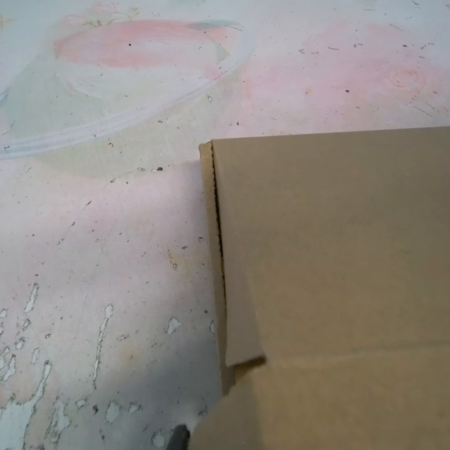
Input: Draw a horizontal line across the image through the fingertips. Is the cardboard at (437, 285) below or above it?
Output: above
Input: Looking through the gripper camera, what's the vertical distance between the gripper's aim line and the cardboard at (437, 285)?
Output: 4.4 cm up
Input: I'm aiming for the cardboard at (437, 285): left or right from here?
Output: right
